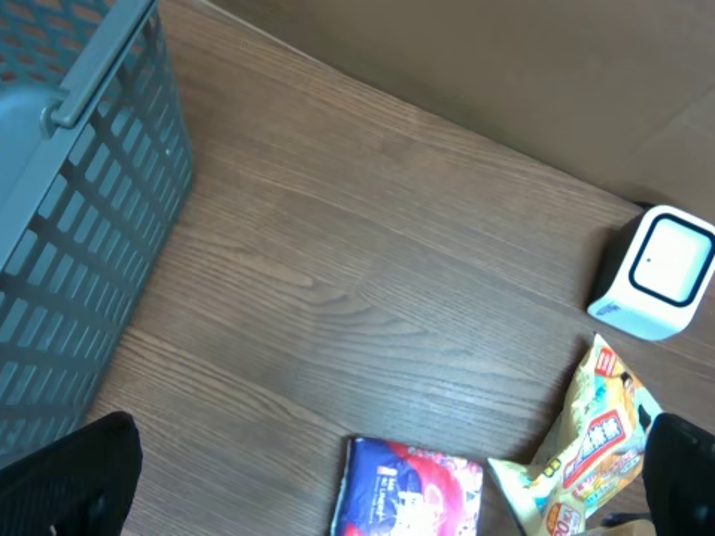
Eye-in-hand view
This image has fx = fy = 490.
Question: Identify whether the grey basket near (49, 146) is left or right of the gripper in the image. Tell me briefly.
Answer: Left for the grey basket near (49, 146).

Question: State the up/down offset of the grey basket near (49, 146) from the gripper's pointing line in the gripper frame. Tell me briefly.
Answer: It's 1.9 centimeters up.

